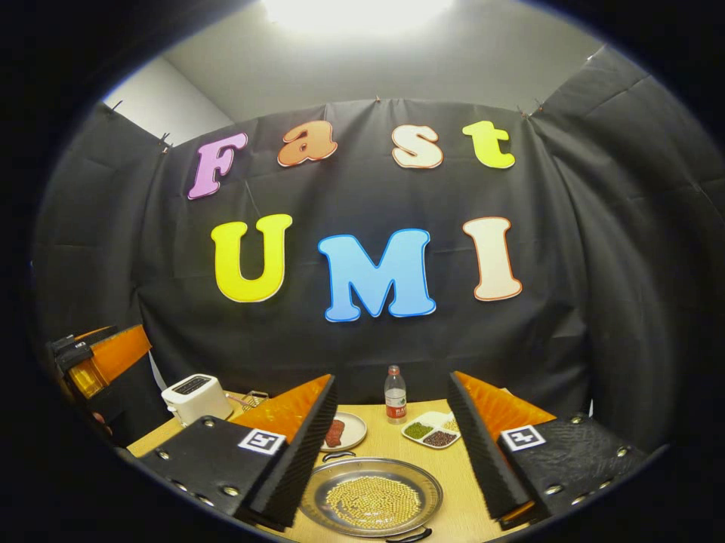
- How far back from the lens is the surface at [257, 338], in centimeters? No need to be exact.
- 77 cm or so.
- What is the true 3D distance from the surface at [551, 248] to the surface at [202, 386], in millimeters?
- Straight line: 1246 mm.
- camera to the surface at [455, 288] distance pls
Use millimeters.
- 726 mm from the camera.
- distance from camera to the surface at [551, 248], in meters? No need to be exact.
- The camera is 0.67 m from the surface at [551, 248].
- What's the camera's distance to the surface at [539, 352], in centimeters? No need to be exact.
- Its depth is about 63 cm.
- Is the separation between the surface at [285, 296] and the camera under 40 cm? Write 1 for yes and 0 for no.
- 0
